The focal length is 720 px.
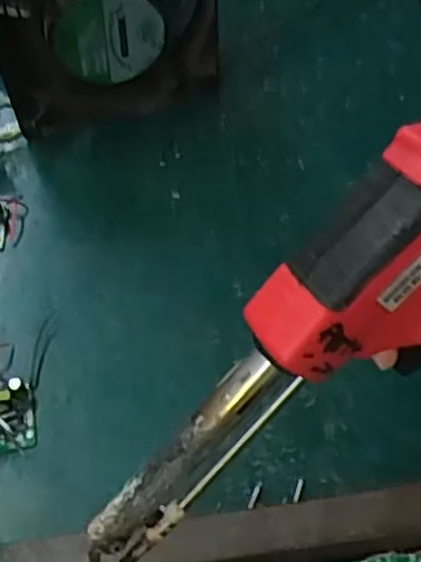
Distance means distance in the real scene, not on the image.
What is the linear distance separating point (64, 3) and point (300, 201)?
160mm

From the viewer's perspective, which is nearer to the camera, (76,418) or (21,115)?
(76,418)

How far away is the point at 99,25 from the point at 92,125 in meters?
0.067

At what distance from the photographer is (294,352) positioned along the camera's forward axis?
0.210 m

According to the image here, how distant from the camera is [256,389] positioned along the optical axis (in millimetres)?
226

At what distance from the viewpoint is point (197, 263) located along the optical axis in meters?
0.371

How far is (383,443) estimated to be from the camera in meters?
0.324

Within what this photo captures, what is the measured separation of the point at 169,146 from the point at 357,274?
9.04 inches

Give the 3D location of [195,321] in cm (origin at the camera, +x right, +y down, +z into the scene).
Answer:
(-0.7, 2.0, 35.4)

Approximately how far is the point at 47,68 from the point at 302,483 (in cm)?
25.9

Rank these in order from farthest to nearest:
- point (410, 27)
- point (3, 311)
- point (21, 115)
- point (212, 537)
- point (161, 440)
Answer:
point (410, 27) > point (21, 115) > point (3, 311) > point (161, 440) > point (212, 537)

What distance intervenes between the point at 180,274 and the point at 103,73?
119 mm

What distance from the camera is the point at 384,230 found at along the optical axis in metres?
0.202

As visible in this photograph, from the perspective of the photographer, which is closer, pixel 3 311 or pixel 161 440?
pixel 161 440

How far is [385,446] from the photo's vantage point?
0.323 meters

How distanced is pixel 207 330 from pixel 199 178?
0.094 metres

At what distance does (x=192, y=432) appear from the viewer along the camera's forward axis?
0.750 ft

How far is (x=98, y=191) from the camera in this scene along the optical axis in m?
0.408

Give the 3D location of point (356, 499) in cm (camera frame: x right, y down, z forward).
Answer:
(5.9, 8.8, 29.6)

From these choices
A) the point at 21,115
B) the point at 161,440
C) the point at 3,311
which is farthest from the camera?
the point at 21,115

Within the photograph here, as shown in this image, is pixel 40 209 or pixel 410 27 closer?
pixel 40 209

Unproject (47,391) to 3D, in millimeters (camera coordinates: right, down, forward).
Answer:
(-76, 51, 342)

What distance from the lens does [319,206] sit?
15.27 inches
